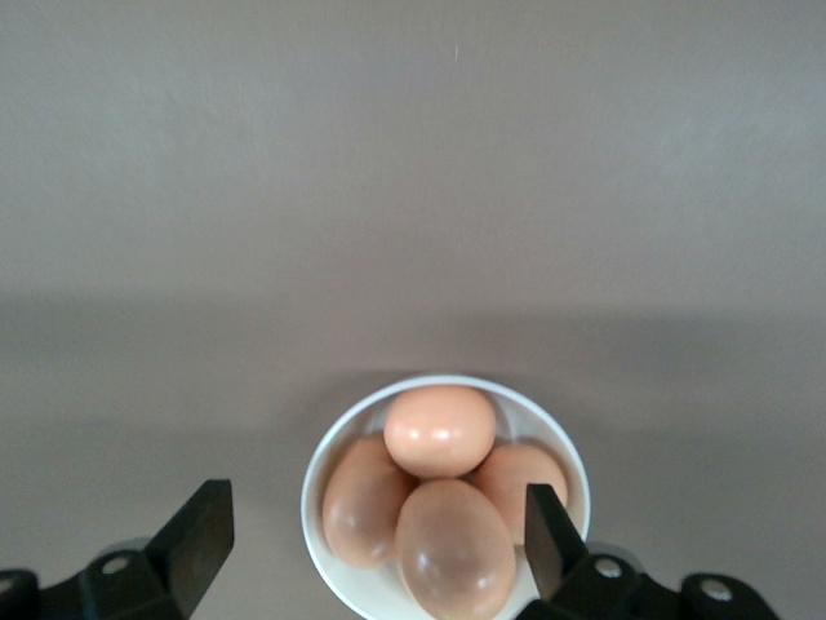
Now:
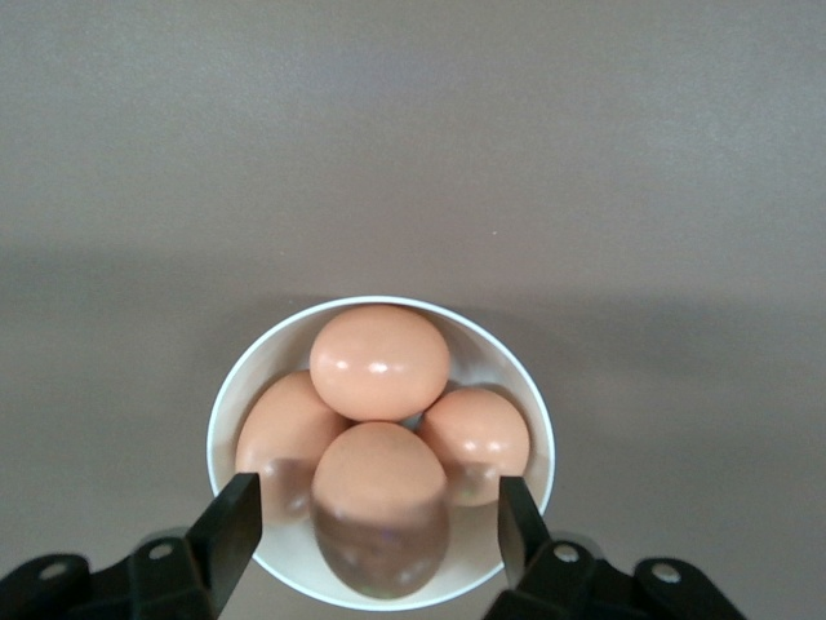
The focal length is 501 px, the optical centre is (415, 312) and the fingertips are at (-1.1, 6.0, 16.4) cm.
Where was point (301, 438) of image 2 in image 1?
[379, 495]
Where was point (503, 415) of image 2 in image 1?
[545, 466]
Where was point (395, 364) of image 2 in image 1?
[454, 431]
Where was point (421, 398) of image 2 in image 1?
[476, 455]
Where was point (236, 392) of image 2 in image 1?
[321, 459]
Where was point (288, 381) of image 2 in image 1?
[362, 446]
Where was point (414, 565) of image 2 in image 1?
[488, 597]
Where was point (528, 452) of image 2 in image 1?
[567, 496]
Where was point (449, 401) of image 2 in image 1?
[498, 455]
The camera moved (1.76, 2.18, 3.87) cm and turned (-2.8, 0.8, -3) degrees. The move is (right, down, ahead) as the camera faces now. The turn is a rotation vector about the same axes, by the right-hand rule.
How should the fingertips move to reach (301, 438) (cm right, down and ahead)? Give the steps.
In image 1: (379, 495)
Lens distortion: small
Without the rotation = (379, 495) rotated by (2.8, -0.8, 3) degrees = (364, 466)
Shift in x = 364 - 301 = 63 px
Pixels from centre = 364 - 415 = -51 px
Depth = (focal length * move right - pixels from centre * move ahead) / shift = (501 * 1.76 - (-51) * 3.87) / 63 = (881.76 - (-197.37)) / 63 = 1079.13 / 63 = 17.1 cm
Right of the camera = (x - centre x) * depth / focal length = (301 - 415) * 17.1 / 501 = -3.9 cm
Down from the camera = (y - centre y) * depth / focal length = (438 - 312) * 17.1 / 501 = 4.3 cm
Offset = (right, down, depth) - fingertips = (-3.9, 4.3, 17.1) - (-1.1, 6.0, 16.4) = (-2.8, -1.7, 0.7) cm
Between the fingers? maybe
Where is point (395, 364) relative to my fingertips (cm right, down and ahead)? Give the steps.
In image 1: (454, 431)
Lens distortion: small
Without the rotation = (454, 431) rotated by (2.8, -0.8, 3) degrees = (441, 407)
Shift in x = 441 - 395 = 46 px
Pixels from centre = 441 - 415 = 26 px
Depth = (focal length * move right - pixels from centre * move ahead) / shift = (501 * 1.76 - 26 * 3.87) / 46 = (881.76 - 100.62) / 46 = 781.14 / 46 = 17.0 cm
Right of the camera = (x - centre x) * depth / focal length = (395 - 415) * 17.0 / 501 = -0.7 cm
Down from the camera = (y - centre y) * depth / focal length = (364 - 312) * 17.0 / 501 = 1.8 cm
Offset = (right, down, depth) - fingertips = (-0.7, 1.8, 17.0) - (-1.1, 6.0, 16.4) = (0.4, -4.2, 0.6) cm
Between the fingers? no
